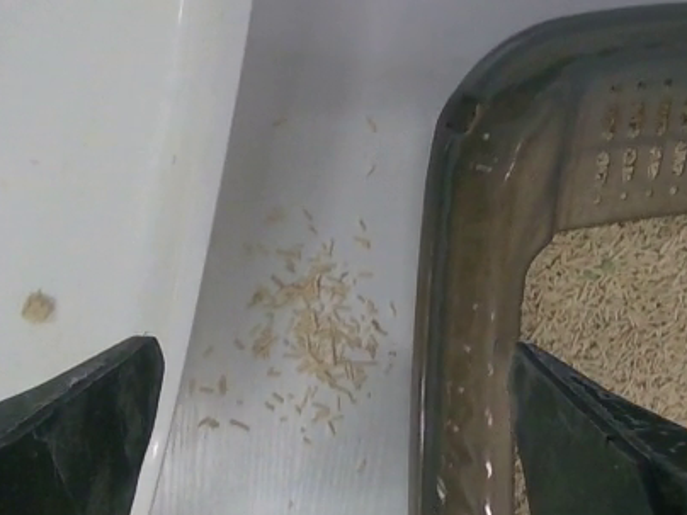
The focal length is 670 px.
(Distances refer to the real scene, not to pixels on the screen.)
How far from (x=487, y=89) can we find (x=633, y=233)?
11.9cm

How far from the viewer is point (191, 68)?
0.920 feet

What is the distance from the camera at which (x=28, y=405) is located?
0.341 ft

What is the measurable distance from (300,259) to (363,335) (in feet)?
0.155

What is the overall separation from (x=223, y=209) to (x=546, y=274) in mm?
152

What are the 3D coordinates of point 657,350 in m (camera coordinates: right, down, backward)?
(0.152, 0.045, -0.316)

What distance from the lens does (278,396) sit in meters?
0.313

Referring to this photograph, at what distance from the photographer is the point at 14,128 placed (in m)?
0.275

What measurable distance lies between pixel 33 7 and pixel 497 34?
0.194 meters

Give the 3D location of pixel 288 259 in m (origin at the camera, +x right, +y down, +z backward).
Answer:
(-0.025, 0.001, -0.303)

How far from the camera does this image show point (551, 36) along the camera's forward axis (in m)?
0.236

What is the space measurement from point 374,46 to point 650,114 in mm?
118

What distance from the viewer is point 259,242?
30.0 centimetres

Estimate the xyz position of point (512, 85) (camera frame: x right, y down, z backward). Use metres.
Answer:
(0.059, -0.060, -0.232)

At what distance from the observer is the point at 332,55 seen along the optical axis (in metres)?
0.289

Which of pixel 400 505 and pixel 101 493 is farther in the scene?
pixel 400 505

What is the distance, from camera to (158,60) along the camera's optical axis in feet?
0.912

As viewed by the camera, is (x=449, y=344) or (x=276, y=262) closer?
(x=449, y=344)

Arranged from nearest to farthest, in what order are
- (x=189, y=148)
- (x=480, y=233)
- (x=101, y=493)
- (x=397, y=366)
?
(x=101, y=493)
(x=480, y=233)
(x=189, y=148)
(x=397, y=366)

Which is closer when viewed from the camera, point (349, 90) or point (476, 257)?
point (476, 257)

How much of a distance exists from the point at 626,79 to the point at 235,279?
0.179m

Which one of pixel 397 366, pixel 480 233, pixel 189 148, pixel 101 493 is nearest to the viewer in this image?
pixel 101 493

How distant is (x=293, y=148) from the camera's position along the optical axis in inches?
11.58
